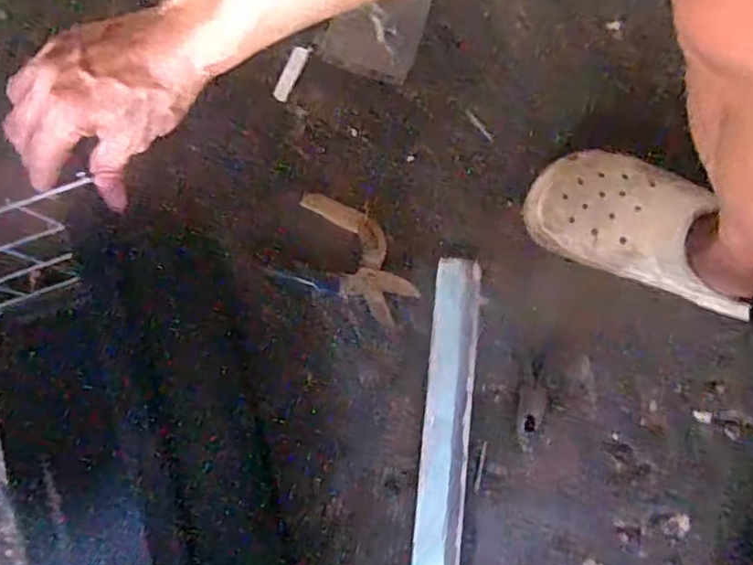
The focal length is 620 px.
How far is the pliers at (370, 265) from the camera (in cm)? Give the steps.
Edge pixels: (268, 269), (394, 324)
Actual size parallel to the image plane ~ 13.4 cm
Size in the image = sqrt((394 - 268)**2 + (324 - 269)**2) = 137 px
Depth = focal length * actual size / size in the image = 620 * 13.4 / 137 = 60.6 cm
